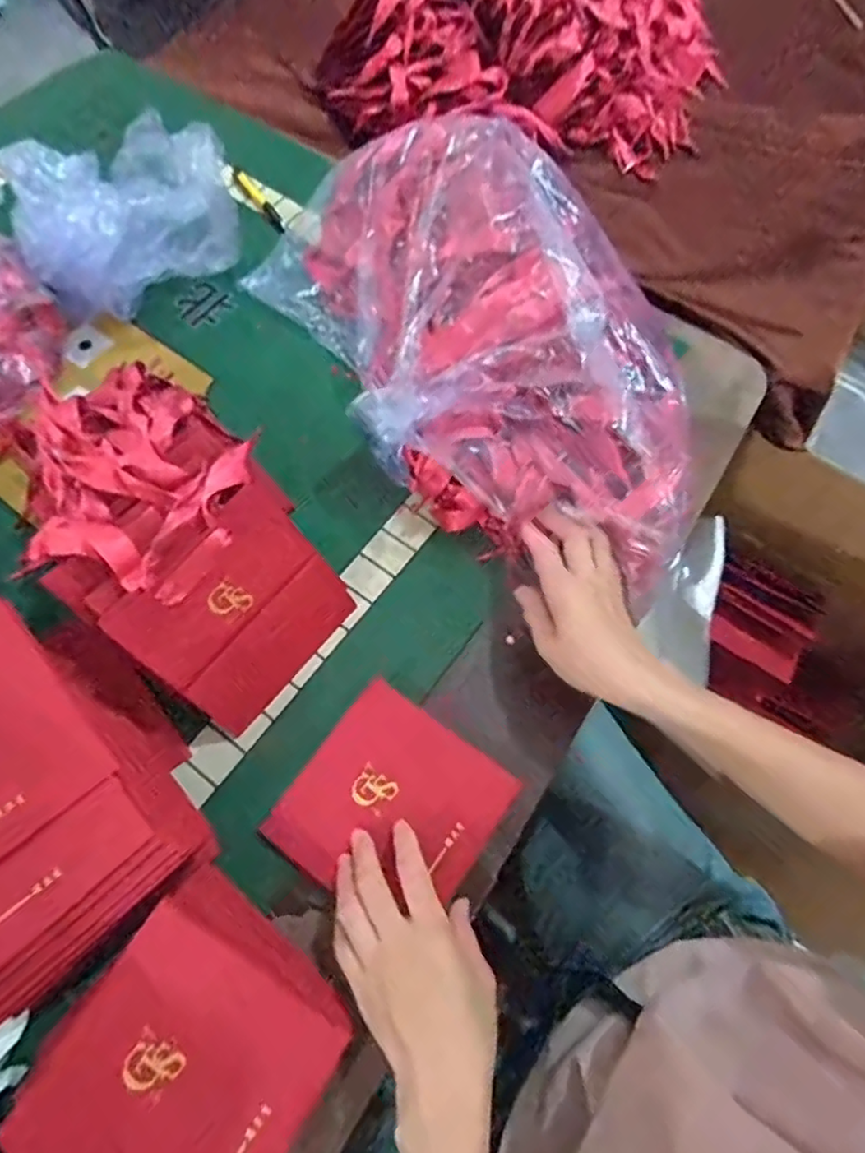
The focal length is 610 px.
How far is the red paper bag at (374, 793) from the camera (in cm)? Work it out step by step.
Edges: (441, 724), (322, 886)
True size across the view: about 14.8 cm
Apparent size = sqrt((441 - 322)^2 + (886 - 724)^2) = 201 px
Distance from the camera = focal length * true size / apparent size = 610 * 14.8 / 201 = 44.9 cm
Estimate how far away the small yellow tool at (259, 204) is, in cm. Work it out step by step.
Edges: (233, 168), (284, 232)
True size across the view: about 9.4 cm
Apparent size = sqrt((284 - 233)^2 + (232 - 168)^2) = 82 px
Distance from the camera = focal length * true size / apparent size = 610 * 9.4 / 82 = 69.9 cm
